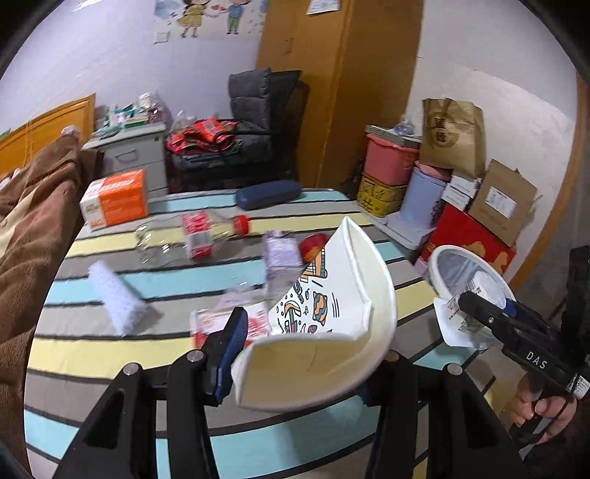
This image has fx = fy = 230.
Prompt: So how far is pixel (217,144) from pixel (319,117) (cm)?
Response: 44.2 centimetres

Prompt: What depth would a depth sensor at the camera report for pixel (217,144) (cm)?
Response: 72.8 centimetres

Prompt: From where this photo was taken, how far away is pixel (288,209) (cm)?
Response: 43.5 centimetres

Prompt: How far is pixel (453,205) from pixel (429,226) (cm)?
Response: 17.7 centimetres

